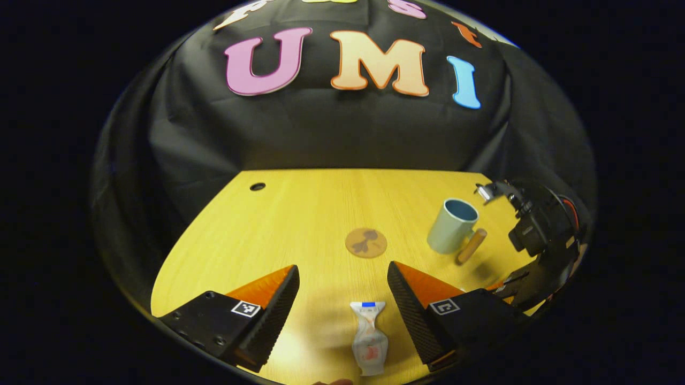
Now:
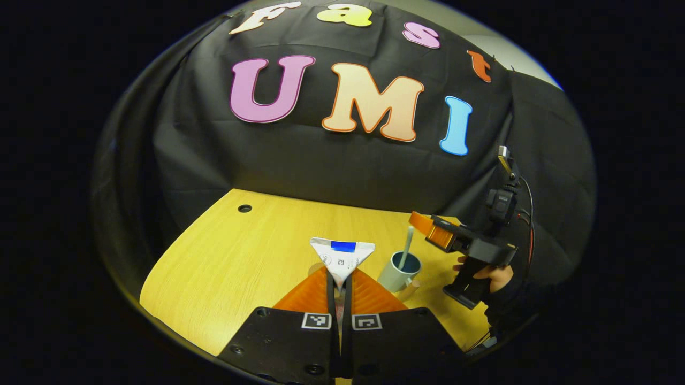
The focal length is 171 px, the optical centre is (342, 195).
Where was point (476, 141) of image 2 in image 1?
[485, 97]
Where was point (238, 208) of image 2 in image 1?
[250, 188]
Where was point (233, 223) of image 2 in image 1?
[245, 204]
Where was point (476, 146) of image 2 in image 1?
[486, 101]
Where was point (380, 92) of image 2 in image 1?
[384, 52]
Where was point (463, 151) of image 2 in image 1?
[476, 104]
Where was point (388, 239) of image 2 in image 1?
[424, 196]
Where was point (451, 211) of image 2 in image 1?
[475, 166]
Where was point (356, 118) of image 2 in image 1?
[366, 76]
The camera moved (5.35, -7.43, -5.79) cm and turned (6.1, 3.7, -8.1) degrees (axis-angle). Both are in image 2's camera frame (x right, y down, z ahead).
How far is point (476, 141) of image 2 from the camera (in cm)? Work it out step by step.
In image 1: (485, 97)
Lens distortion: too large to triangulate
Depth by eye ≈ 55.6 cm
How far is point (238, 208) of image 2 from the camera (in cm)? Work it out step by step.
In image 1: (250, 188)
Lens distortion: too large to triangulate
Depth by eye ≈ 53.7 cm
